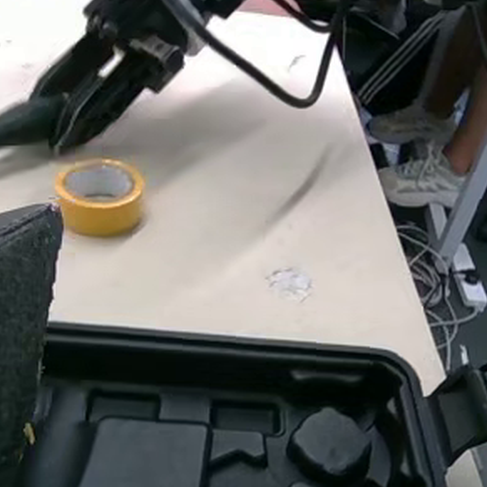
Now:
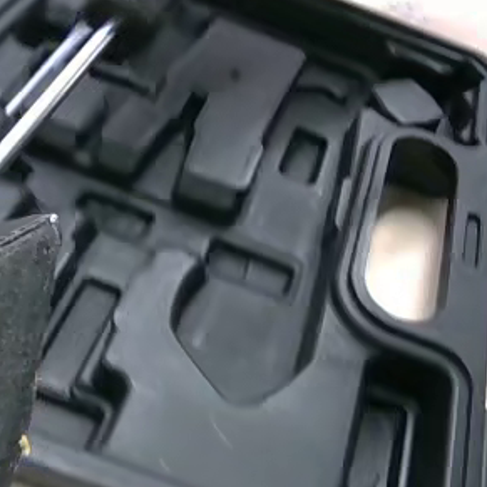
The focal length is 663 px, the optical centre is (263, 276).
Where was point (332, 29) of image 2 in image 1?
[226, 371]
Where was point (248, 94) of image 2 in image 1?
out of view
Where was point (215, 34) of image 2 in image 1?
[101, 442]
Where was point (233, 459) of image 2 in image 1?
out of view
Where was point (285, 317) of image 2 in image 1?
out of view
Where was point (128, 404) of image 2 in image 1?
out of view
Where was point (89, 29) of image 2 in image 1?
out of view
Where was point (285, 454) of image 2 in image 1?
out of view
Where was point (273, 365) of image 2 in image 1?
out of view
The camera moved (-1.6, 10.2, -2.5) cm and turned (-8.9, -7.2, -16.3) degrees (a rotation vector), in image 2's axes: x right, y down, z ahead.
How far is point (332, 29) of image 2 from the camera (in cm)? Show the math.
Same point in image 1: (226, 371)
Lens distortion: small
Corrected for the turn = (226, 371) rotated by (8.9, 7.2, 16.3) degrees = (298, 266)
Disparity in y = 266 − 29 = 237 px
Pixels from centre = 266 − 276 = -10 px
Depth = (focal length × move down − pixels from centre × move ahead) / disparity = (663 × 10.2 − (-10) × (-2.5)) / 237 = (6762.6 − 25) / 237 = 6737.6 / 237 = 28.4 cm
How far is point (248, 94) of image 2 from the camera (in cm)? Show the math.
Same point in image 1: out of view, so can't triangulate
Depth by eye ≈ 24.2 cm
